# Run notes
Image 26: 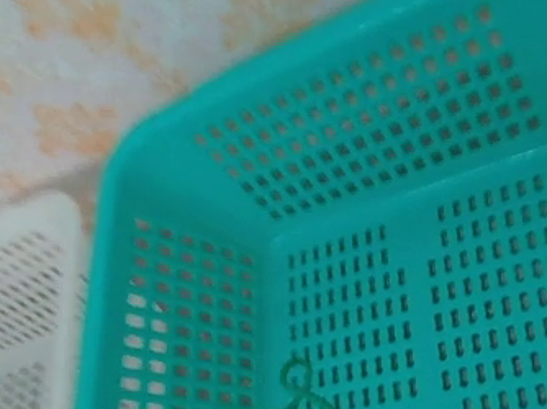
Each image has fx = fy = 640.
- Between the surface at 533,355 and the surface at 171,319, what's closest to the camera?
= surface at 533,355
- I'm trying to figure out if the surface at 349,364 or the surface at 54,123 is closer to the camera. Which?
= surface at 349,364
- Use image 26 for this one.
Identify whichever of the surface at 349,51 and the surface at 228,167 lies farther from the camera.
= surface at 228,167
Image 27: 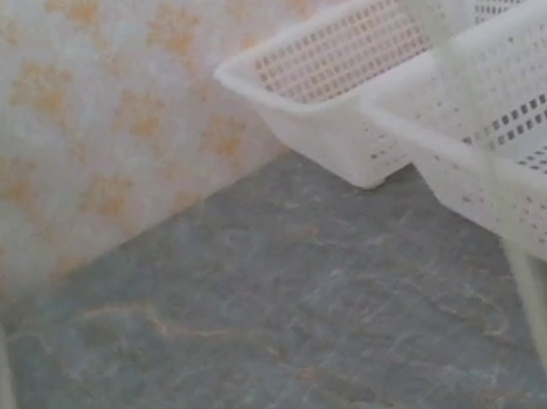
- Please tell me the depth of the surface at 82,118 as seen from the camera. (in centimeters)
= 69.2
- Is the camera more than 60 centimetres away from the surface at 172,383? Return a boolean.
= false
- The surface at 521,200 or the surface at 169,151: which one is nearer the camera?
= surface at 521,200
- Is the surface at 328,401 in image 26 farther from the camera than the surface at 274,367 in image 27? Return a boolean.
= false
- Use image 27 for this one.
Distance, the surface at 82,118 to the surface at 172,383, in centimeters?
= 33.6
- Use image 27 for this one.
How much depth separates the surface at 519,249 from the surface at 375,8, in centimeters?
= 33.1
